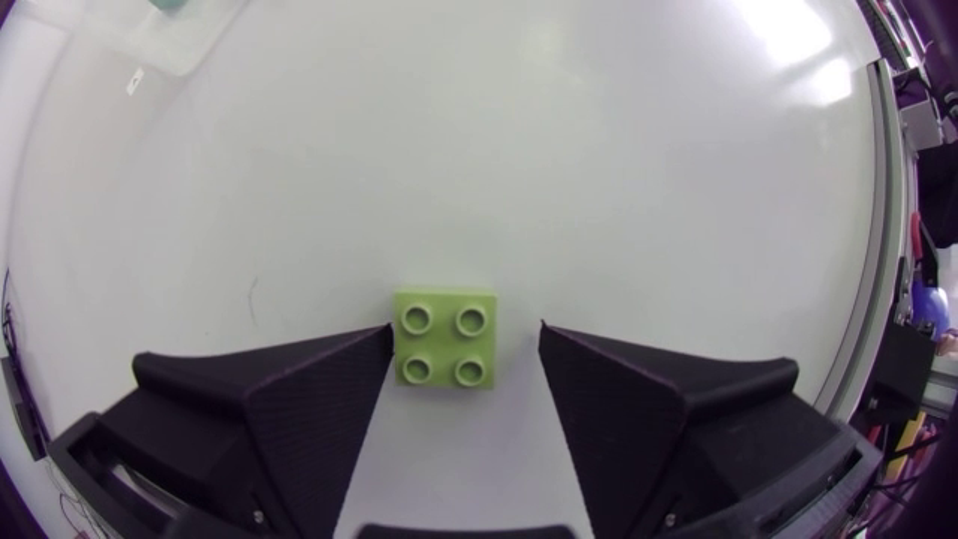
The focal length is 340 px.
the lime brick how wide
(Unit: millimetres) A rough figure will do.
32
